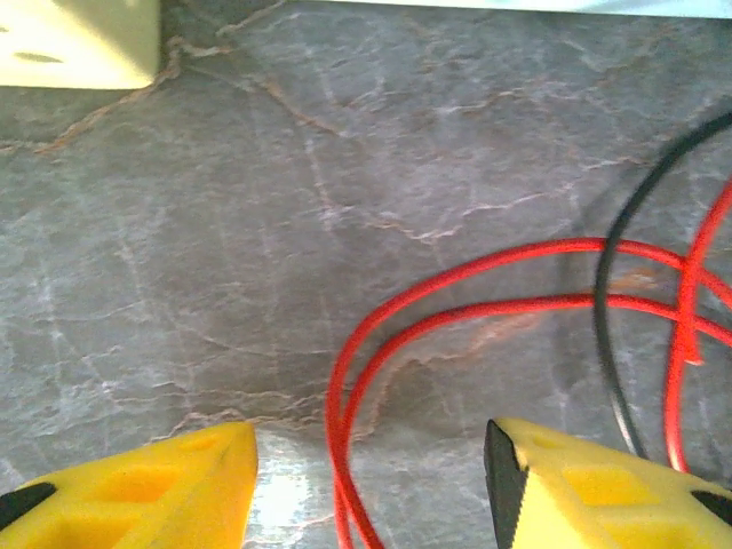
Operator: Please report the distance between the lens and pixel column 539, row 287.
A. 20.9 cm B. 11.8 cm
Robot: B
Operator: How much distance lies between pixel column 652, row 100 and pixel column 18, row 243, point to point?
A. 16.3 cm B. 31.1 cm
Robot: A
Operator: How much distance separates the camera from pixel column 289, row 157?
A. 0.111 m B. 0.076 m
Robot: A
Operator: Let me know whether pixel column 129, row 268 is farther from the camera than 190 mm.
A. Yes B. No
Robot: B
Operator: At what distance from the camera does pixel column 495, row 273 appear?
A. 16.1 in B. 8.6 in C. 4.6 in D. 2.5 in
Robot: C
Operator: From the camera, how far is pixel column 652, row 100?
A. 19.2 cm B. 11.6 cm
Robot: B
